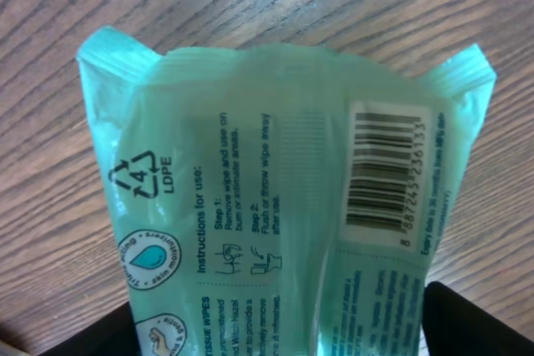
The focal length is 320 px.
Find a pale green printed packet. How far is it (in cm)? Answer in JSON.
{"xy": [282, 154], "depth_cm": 6.1}
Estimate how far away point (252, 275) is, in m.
0.069
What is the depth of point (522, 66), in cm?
15.7
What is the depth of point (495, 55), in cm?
15.5
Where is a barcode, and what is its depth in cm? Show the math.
Pixel: (384, 131)
Edge pixels: (373, 228), (387, 115)
Size in the image = √((387 - 373)² + (228 - 115)²) = 114 px
Real size ≈ 2.3 cm
Distance = focal length × real size / size in the image = 320 × 2.3 / 114 = 6.5 cm
